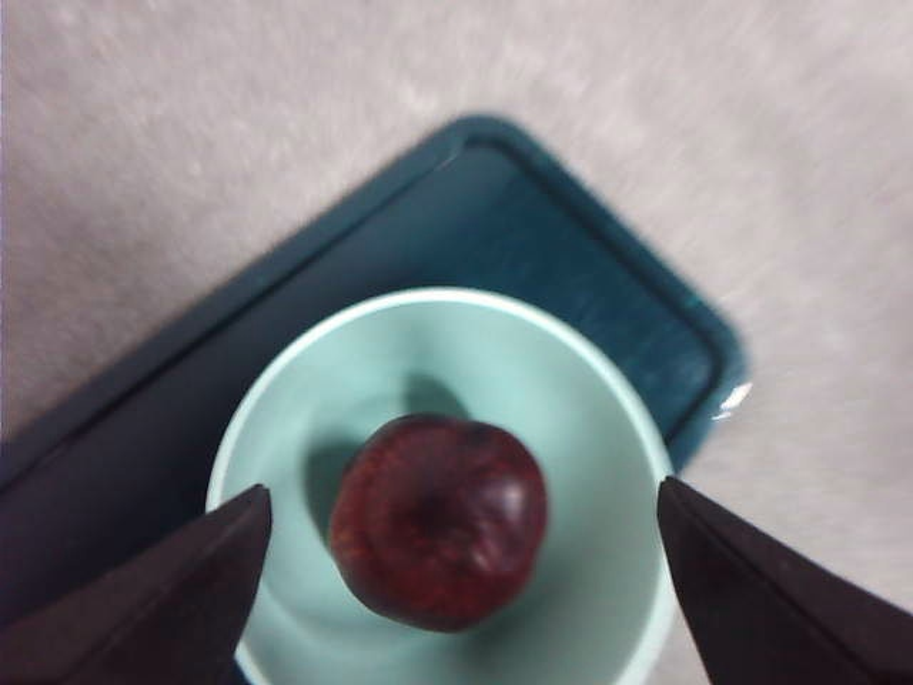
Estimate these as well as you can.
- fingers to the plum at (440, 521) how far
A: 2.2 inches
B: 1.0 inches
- A
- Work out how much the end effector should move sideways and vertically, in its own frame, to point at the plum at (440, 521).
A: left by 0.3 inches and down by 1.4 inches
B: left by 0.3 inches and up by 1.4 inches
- A
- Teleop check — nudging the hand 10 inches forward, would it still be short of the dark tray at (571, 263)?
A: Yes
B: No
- B
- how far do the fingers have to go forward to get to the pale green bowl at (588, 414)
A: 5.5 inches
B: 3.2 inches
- B
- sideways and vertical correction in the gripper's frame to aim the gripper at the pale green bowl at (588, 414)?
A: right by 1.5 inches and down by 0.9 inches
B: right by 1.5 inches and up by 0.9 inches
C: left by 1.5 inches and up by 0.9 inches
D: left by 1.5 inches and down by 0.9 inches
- A
